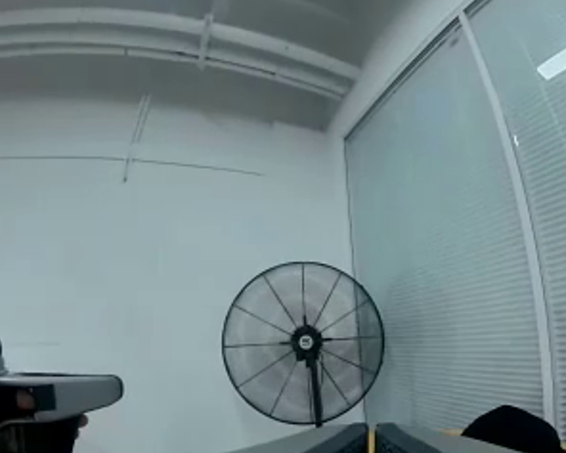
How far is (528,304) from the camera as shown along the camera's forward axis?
59.9 cm

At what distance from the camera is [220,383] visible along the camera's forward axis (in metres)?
1.454

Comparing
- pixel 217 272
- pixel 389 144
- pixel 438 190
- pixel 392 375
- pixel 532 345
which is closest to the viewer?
pixel 532 345

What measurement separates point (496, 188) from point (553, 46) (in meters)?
0.514

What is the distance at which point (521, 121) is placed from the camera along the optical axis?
70.6 centimetres

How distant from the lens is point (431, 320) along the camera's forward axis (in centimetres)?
98.6

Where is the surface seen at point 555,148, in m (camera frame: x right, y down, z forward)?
(0.734, -0.266, 0.581)

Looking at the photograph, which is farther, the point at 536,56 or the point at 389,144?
the point at 389,144

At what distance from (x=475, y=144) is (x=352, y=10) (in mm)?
1839

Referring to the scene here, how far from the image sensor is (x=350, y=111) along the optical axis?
192.3cm

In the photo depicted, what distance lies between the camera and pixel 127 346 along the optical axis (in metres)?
1.441

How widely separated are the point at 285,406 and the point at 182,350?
628 millimetres

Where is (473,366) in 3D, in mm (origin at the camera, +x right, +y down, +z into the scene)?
(617, 466, 748)

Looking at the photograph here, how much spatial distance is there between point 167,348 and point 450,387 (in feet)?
4.528

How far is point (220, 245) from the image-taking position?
1.751 m

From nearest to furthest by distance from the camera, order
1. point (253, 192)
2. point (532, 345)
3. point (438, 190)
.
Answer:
point (532, 345) < point (438, 190) < point (253, 192)

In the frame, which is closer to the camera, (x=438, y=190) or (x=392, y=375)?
(x=438, y=190)

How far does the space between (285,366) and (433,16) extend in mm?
1859

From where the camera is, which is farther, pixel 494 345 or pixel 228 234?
pixel 228 234

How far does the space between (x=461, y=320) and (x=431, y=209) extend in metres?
0.476

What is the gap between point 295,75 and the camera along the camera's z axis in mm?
1928

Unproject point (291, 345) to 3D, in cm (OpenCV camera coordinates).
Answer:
(2.0, 55.1, 131.2)

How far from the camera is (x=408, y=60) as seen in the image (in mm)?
1327
